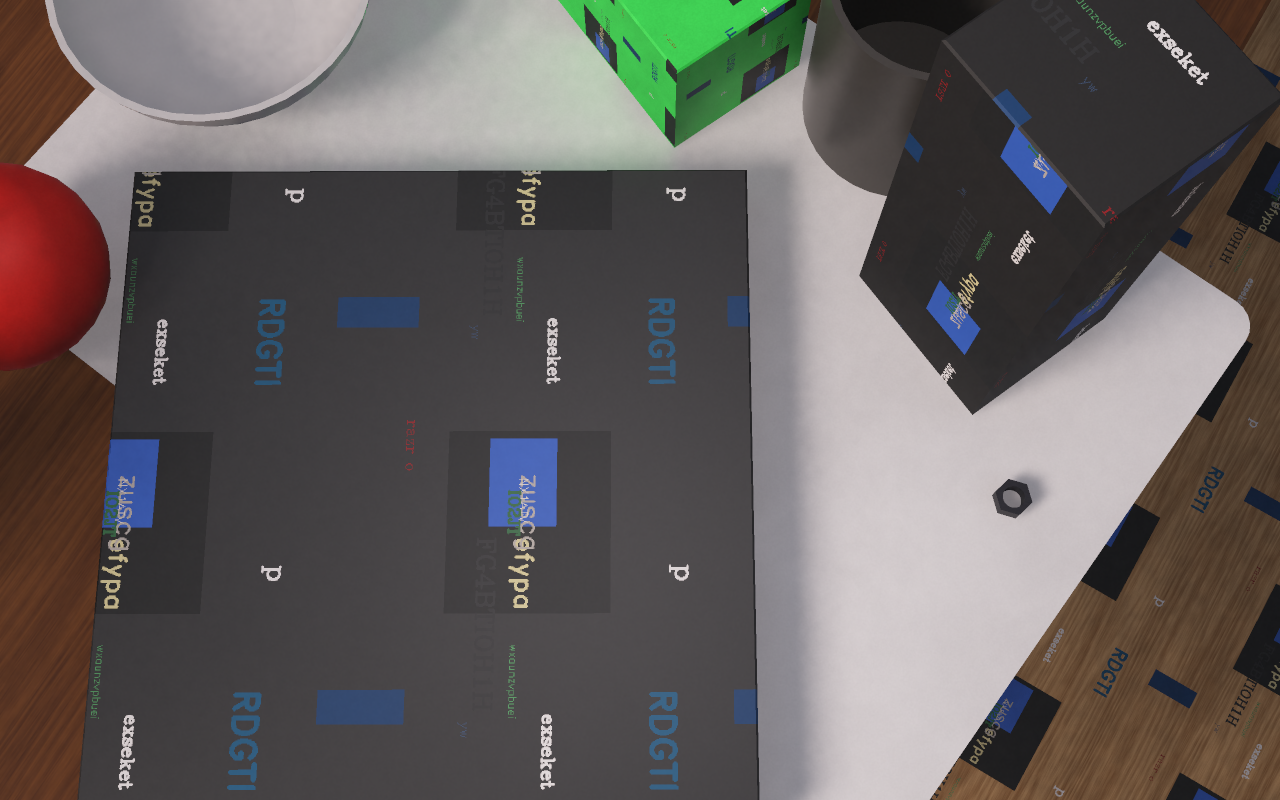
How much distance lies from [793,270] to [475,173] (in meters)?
0.135

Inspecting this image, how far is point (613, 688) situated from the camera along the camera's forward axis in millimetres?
600

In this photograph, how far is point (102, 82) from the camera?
2.135 ft

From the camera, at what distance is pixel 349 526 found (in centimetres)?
61.7

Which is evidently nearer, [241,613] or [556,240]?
[241,613]

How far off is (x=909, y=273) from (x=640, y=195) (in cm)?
11.3

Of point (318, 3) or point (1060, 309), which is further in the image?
point (318, 3)

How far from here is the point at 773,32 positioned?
2.120ft

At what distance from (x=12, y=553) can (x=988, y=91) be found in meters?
0.412

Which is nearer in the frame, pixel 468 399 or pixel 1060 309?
pixel 1060 309

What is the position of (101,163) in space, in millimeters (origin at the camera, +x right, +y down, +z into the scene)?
(-225, -99, 685)

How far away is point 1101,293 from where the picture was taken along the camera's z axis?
586 mm

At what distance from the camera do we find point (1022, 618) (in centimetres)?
63.0

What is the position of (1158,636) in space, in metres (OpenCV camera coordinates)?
(0.490, 0.224, 1.548)

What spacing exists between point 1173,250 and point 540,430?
119.0cm

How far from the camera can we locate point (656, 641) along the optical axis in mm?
605

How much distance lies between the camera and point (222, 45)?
2.281ft
